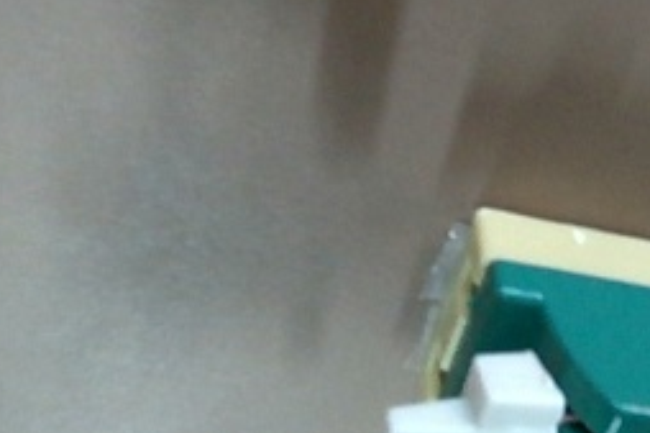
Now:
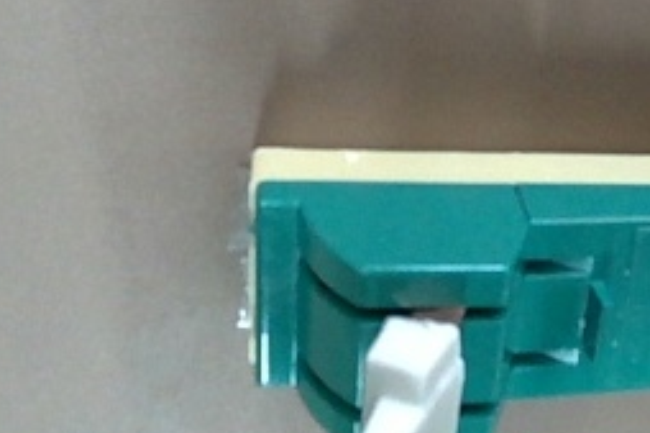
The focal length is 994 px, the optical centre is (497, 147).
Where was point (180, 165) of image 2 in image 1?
[397, 209]
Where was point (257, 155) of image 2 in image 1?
[481, 215]
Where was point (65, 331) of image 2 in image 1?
[225, 343]
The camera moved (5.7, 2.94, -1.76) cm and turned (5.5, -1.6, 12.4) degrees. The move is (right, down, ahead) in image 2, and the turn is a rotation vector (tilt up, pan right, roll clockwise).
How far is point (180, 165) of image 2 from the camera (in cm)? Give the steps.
Match in image 1: (397, 209)
Lens distortion: small
With the camera's turn undone = (397, 209) rotated by (-5.5, 1.6, -12.4) degrees = (450, 322)
Disparity in x = 450 - 180 = 270 px
Pixels from centre = 450 - 497 = -47 px
Depth = (focal length * move right - pixels from centre * move ahead) / disparity = (994 * 5.7 - (-47) * (-1.76)) / 270 = (5665.8 - 82.72) / 270 = 5583.08 / 270 = 20.7 cm
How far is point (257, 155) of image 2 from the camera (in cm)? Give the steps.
Match in image 1: (481, 215)
Lens distortion: small
With the camera's turn undone = (481, 215) rotated by (-5.5, 1.6, -12.4) degrees = (534, 310)
Disparity in x = 534 - 257 = 277 px
Pixels from centre = 534 - 497 = 37 px
Depth = (focal length * move right - pixels from centre * move ahead) / disparity = (994 * 5.7 - 37 * (-1.76)) / 277 = (5665.8 - (-65.12)) / 277 = 5730.92 / 277 = 20.7 cm
